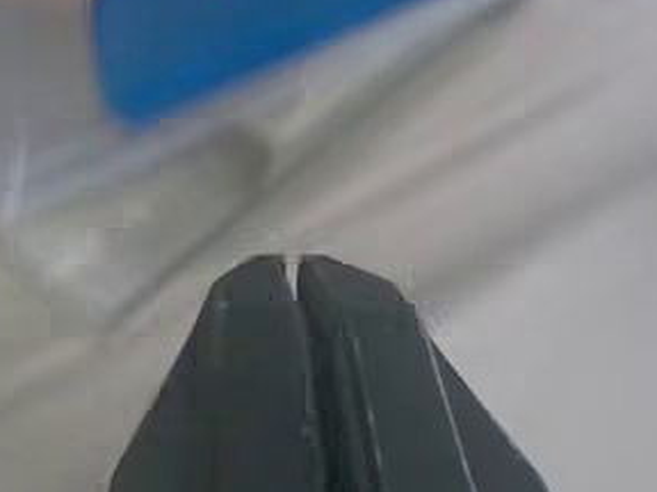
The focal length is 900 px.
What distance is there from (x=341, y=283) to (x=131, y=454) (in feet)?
0.079

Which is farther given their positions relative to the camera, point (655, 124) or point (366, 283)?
point (655, 124)

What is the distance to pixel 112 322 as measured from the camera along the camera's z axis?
161 millimetres

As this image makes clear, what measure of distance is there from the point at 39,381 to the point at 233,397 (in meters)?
0.095

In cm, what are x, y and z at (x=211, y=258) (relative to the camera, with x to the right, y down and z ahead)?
(-2.3, 0.2, 17.4)

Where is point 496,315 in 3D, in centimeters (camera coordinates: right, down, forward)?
(3.1, 1.3, 17.6)

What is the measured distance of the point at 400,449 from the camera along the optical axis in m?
0.064

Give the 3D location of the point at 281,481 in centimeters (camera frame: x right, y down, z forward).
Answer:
(-0.3, 1.6, 6.3)

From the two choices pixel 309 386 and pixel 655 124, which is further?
pixel 655 124

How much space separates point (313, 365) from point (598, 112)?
0.158 meters

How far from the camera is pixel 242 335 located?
7.4 cm

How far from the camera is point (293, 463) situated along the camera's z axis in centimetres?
6.4

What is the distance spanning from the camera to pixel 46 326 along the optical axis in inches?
6.23

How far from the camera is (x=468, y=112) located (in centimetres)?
20.7

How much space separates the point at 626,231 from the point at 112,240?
0.105 meters

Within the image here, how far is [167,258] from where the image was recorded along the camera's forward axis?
172 millimetres

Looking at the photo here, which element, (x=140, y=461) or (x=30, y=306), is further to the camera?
(x=30, y=306)

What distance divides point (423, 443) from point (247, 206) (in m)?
0.121

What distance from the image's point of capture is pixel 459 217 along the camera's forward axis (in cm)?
18.9

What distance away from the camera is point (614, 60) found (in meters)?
0.224
